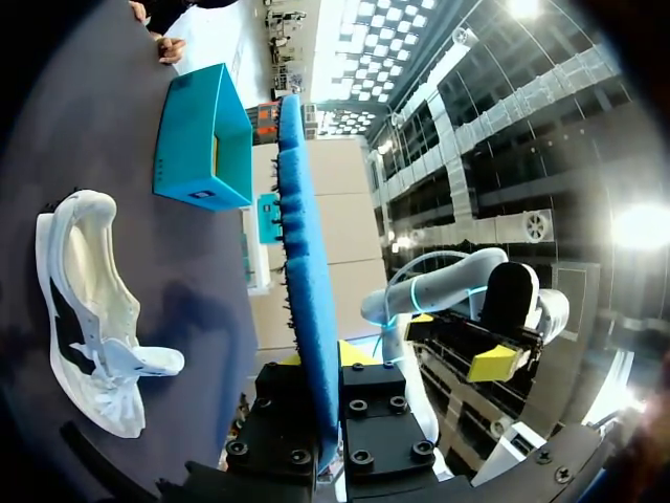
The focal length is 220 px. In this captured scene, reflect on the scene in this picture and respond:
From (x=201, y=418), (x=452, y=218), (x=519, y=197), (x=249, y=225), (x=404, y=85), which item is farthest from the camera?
(x=404, y=85)

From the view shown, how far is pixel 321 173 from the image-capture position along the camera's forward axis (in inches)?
96.59

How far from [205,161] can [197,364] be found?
448mm

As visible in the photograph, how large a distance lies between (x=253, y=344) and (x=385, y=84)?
28.071 ft

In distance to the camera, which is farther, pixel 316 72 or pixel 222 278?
pixel 316 72

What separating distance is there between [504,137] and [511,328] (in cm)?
537.1

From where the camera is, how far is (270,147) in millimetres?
2430

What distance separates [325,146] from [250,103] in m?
3.18

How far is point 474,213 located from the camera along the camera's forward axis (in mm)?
4535

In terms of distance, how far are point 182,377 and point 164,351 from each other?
0.31 metres

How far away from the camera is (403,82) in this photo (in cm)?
576.2

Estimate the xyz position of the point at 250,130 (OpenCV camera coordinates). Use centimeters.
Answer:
(-29.3, -44.9, 65.7)

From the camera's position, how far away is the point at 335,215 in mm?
2408

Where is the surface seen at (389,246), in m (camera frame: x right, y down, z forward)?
(2.105, -0.365, 8.036)

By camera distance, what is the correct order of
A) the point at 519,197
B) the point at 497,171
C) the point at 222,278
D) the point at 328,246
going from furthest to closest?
1. the point at 497,171
2. the point at 519,197
3. the point at 328,246
4. the point at 222,278

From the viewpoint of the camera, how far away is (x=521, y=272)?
0.18m

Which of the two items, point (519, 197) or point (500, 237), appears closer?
point (519, 197)

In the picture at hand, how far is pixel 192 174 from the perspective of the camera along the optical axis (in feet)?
1.06

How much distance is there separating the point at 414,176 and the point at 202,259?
7041mm

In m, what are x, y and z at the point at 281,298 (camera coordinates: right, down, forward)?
(-0.518, 0.412, 2.134)

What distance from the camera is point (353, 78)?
571.3cm

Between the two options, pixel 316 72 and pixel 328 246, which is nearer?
pixel 328 246

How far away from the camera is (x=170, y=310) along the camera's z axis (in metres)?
0.35
